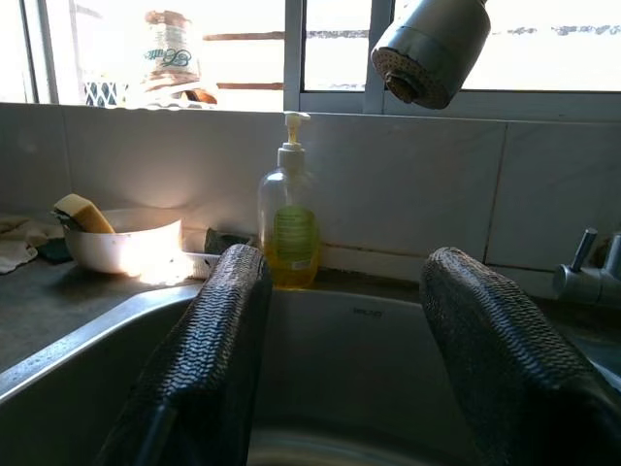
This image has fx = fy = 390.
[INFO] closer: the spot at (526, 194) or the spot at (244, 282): The spot at (244, 282)
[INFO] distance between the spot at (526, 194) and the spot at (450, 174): 8.2cm
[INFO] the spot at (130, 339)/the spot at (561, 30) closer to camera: The spot at (130, 339)
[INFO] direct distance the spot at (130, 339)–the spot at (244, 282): 32.7cm
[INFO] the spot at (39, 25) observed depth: 67.3cm
